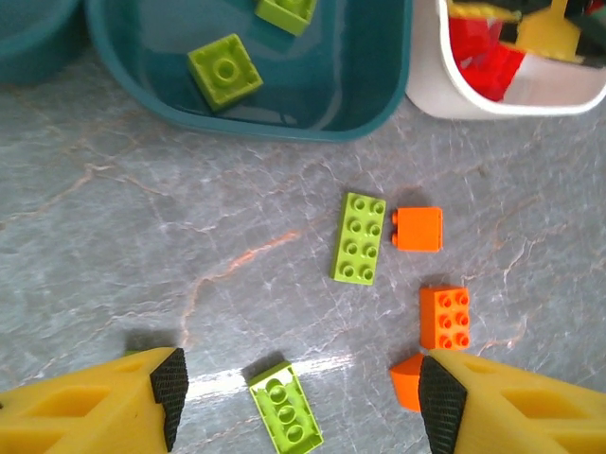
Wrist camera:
1. If the green square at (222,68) drifted to the right in the image and the orange square brick at (445,305) didn't move, would the two get closer horizontally?
yes
2. Which direction, right or left in the image, do you nudge the orange square brick at (445,305) to move it farther from the big green brick at (276,392)?
right
3. To come at the green square from its side facing away from the gripper, should you approach it from its right or left, in the camera's view?
left
